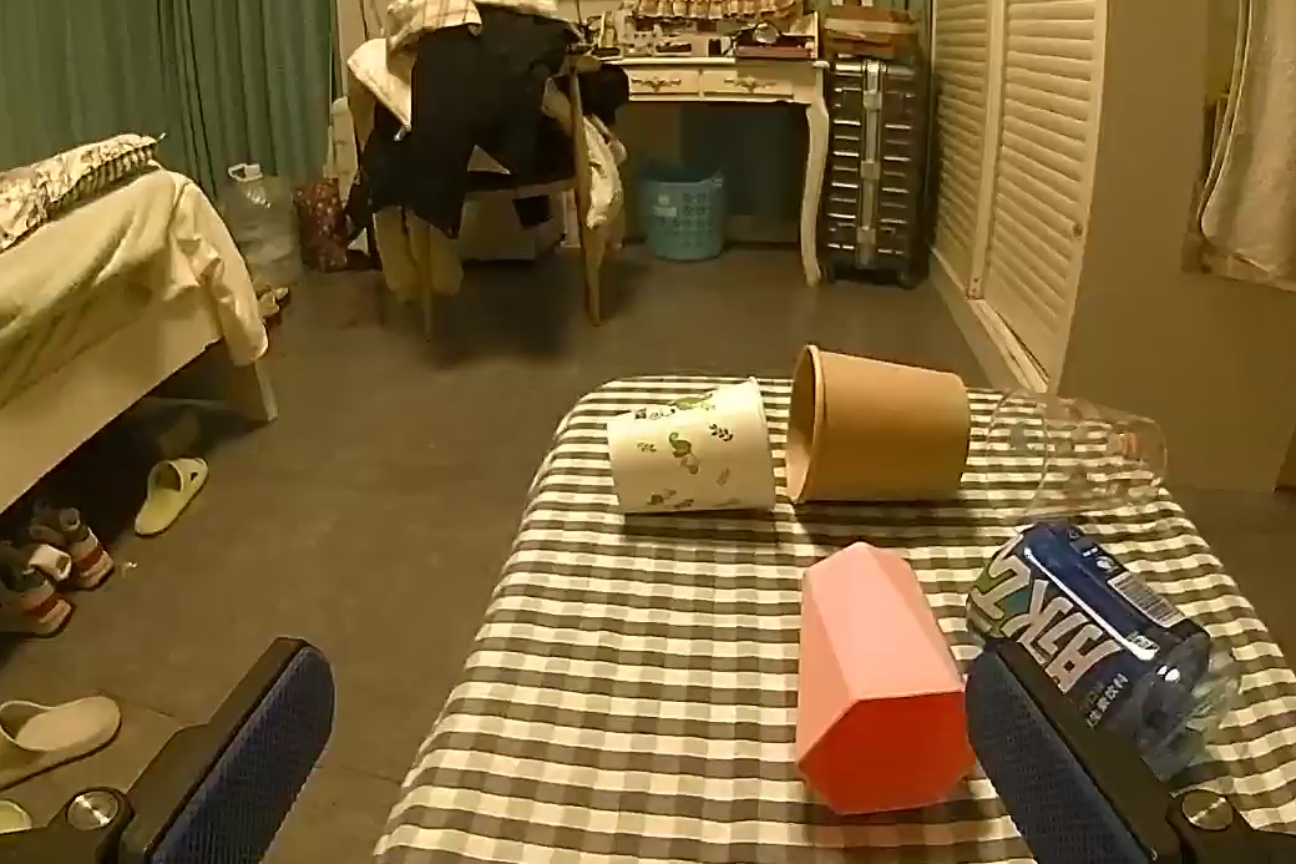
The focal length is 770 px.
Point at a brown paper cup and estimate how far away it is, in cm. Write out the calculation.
Position in the image: (874, 433)
Opposite edges: (877, 359), (877, 500)
Size in the image = 500 − 359 = 141 px
Actual size ≈ 7.5 cm
Depth = focal length × actual size ÷ size in the image = 770 × 7.5 ÷ 141 = 41.0 cm
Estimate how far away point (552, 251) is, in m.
2.51
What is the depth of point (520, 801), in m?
0.25
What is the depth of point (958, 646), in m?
0.32
